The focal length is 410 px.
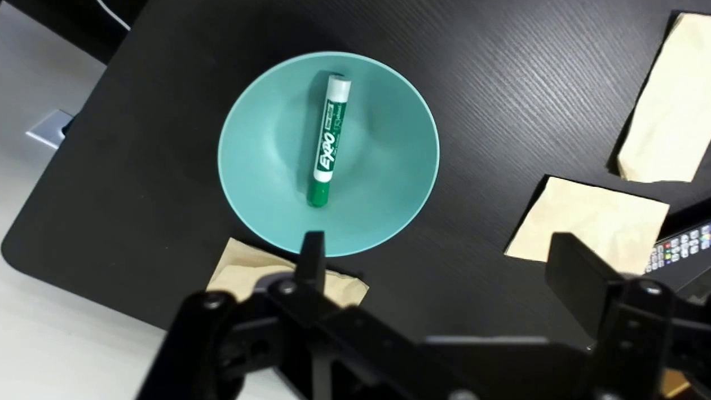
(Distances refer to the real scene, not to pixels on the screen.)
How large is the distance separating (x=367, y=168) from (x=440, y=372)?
12.90 inches

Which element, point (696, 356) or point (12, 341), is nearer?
point (696, 356)

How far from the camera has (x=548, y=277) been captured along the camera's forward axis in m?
0.16

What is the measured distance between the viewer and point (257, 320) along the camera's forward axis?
0.11m

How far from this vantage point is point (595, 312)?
0.13m

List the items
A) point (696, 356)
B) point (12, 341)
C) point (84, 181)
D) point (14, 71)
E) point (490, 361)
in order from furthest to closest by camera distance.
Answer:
point (14, 71), point (12, 341), point (84, 181), point (696, 356), point (490, 361)

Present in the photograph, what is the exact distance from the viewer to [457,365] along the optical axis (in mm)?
86

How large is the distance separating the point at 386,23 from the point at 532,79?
5.85 inches

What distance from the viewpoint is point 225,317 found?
10.1 cm

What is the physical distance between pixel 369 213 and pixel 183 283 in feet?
0.71

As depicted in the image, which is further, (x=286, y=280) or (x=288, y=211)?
(x=288, y=211)

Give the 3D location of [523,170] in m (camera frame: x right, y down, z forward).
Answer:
(0.175, -0.031, 0.431)

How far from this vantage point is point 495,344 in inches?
3.76

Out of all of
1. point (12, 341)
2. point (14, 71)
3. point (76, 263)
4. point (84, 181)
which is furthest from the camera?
point (14, 71)

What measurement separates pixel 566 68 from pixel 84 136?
426mm

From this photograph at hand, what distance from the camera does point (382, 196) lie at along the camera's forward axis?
386mm

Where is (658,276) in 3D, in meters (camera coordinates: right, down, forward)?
(0.395, 0.100, 0.537)

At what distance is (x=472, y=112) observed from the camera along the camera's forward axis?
38.8 centimetres

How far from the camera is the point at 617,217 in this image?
480 mm

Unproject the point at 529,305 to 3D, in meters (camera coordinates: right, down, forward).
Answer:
(0.230, 0.139, 0.545)

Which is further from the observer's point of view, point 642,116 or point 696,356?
point 642,116

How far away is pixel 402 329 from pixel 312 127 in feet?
0.98

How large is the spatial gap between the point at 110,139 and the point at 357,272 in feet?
0.90
